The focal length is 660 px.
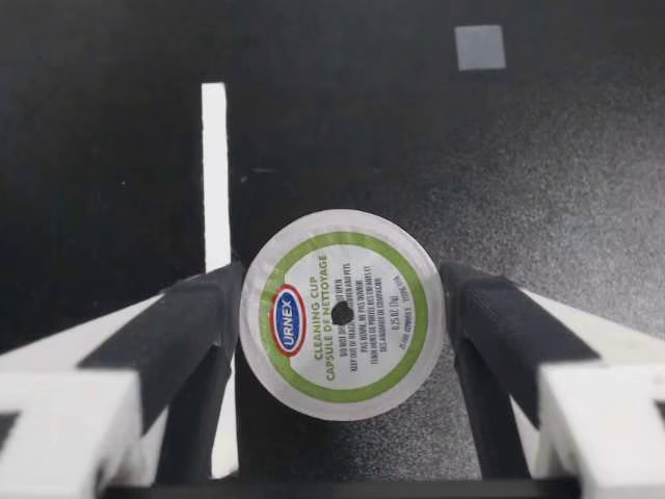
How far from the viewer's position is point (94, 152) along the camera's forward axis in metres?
0.25

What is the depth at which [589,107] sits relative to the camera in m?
0.27

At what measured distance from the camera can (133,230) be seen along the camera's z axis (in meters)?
0.25

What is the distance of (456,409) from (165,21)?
0.619ft

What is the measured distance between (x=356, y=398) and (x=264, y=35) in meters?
0.18

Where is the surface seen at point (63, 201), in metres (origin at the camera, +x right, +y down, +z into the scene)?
(-0.109, -0.017, 0.250)

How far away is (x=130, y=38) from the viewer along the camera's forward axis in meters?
0.26

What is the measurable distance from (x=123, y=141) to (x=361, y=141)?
92 millimetres

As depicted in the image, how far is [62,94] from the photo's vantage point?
25.8cm

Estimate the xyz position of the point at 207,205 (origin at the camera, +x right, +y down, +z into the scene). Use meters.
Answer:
(-0.055, -0.015, 0.252)

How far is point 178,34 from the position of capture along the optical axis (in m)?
0.26

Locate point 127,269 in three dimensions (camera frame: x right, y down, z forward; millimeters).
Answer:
(-84, 9, 246)

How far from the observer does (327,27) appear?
267 mm

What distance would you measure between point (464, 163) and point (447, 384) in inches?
3.34

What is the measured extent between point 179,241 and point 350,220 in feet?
0.45

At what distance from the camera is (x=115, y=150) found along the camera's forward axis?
0.835ft

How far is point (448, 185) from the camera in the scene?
25.7 centimetres

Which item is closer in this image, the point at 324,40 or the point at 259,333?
the point at 259,333

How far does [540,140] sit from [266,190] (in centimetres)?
11.0

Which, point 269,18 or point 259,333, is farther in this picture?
point 269,18

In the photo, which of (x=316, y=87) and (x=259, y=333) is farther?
(x=316, y=87)
